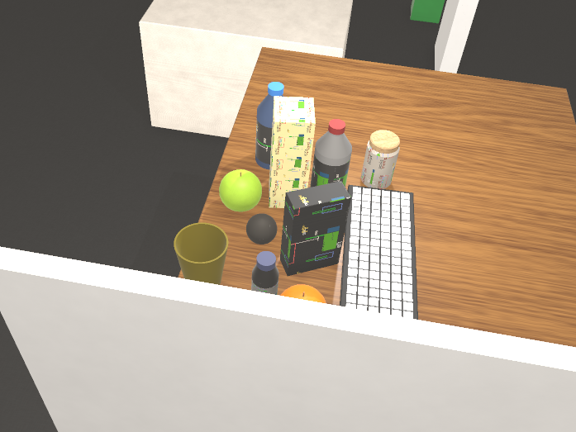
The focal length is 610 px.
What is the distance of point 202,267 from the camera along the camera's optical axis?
967mm

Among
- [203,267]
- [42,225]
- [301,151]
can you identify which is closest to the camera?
[203,267]

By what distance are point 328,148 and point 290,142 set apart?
81 millimetres

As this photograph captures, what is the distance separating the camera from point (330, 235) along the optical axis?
40.70 inches

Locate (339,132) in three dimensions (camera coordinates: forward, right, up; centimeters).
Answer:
(109.6, 9.2, 14.9)

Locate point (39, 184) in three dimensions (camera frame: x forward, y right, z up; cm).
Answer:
(229.1, -94.2, 11.9)

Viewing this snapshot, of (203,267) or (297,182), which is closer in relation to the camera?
(203,267)

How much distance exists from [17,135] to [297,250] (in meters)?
1.874

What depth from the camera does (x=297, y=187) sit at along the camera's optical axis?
1151 mm

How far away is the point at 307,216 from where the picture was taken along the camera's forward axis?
0.977 meters

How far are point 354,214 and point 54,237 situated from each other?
52.67 inches

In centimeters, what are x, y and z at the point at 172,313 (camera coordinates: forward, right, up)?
(45.3, -8.6, -7.2)

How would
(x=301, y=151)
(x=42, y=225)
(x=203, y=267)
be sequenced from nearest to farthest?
(x=203, y=267) → (x=301, y=151) → (x=42, y=225)

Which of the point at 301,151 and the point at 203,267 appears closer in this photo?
the point at 203,267

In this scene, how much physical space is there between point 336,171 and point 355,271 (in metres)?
0.193

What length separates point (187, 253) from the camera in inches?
40.86

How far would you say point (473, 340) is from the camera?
0.433 m

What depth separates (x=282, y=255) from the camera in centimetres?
108.0

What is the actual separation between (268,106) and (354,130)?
27.7 centimetres

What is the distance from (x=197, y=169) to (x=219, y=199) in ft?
4.059

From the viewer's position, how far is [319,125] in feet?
4.519

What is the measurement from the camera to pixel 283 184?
3.752 ft
